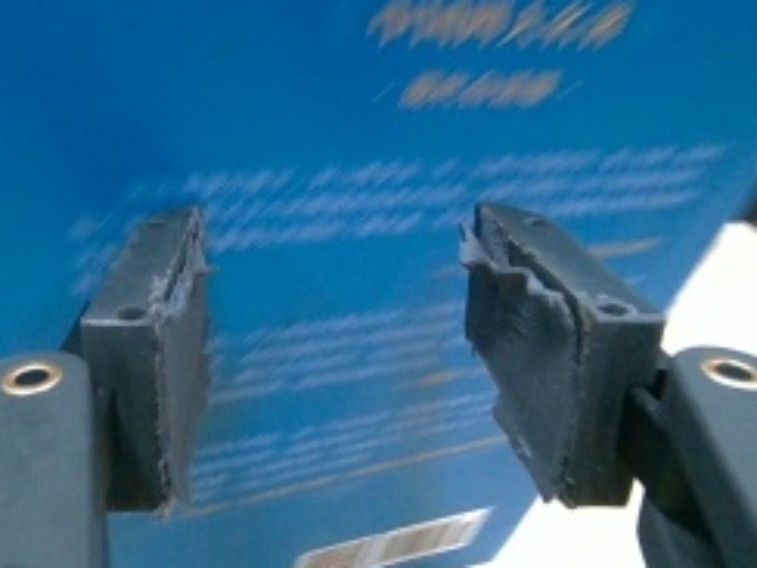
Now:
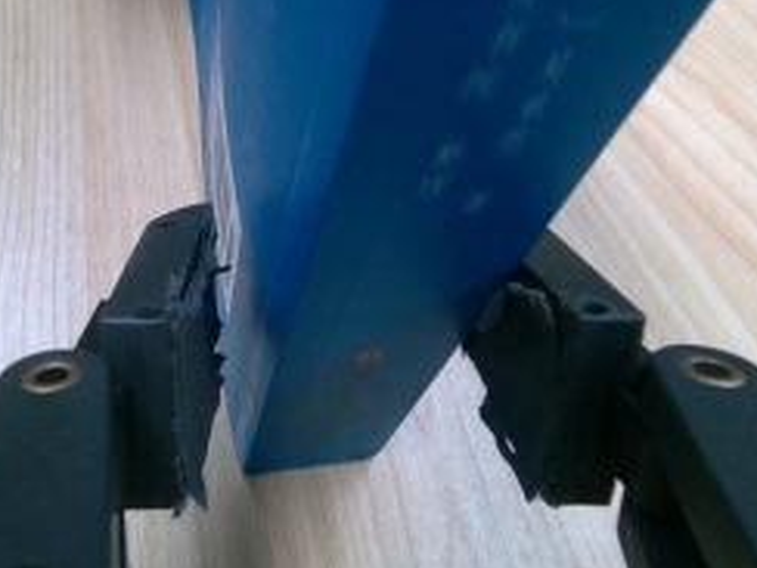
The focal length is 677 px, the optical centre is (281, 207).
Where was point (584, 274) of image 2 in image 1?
on the gripper
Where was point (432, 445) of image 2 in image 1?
out of view
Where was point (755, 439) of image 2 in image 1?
on the gripper
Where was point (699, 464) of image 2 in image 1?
on the gripper
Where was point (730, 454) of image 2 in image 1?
on the gripper
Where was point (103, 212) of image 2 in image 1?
out of view
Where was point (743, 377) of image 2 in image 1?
on the gripper
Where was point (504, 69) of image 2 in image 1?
on the gripper
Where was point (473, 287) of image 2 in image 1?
on the gripper
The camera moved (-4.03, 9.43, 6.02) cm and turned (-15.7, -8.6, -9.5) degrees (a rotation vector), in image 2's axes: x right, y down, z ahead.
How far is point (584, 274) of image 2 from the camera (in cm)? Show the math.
Match in image 1: it moves with the camera, so can't triangulate
Depth ≈ 7.8 cm
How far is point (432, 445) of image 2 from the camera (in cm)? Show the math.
Match in image 1: out of view, so can't triangulate
Depth ≈ 13.7 cm
